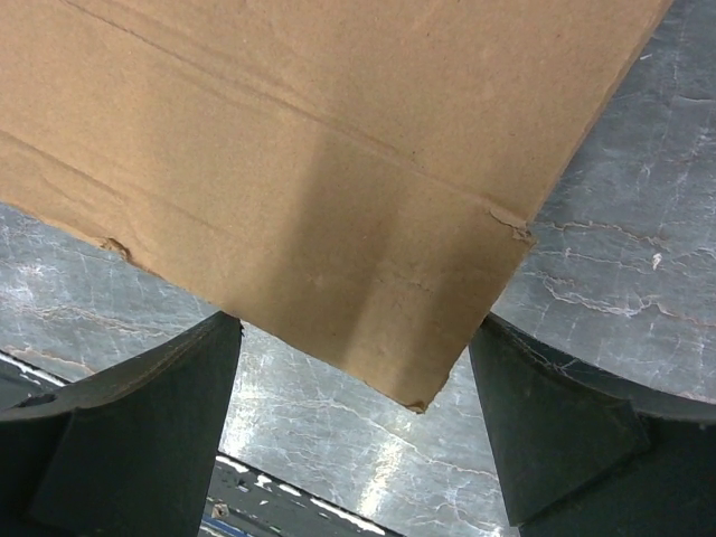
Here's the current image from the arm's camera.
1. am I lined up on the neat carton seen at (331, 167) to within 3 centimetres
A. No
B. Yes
A
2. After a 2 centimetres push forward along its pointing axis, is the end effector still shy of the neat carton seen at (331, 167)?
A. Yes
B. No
B
